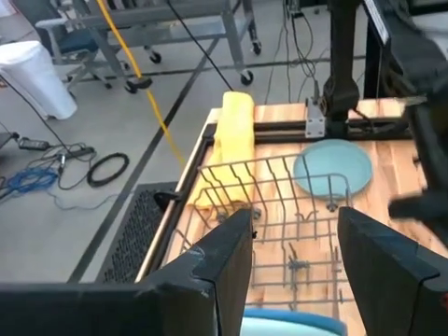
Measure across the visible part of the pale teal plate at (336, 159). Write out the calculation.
Physical size ~ 18.7 cm
Opposite edges: (294, 169), (371, 169)
Apparent size = 371 - 294 = 77 px
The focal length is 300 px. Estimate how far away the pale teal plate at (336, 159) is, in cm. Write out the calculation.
Distance from the camera = focal length * physical size / apparent size = 300 * 18.7 / 77 = 72.9 cm
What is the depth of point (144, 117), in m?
2.714
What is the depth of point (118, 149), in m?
2.398
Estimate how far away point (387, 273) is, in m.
0.071
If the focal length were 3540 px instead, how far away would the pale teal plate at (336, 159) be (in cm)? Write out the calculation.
Distance from the camera = focal length * physical size / apparent size = 3540 * 18.7 / 77 = 859.7 cm
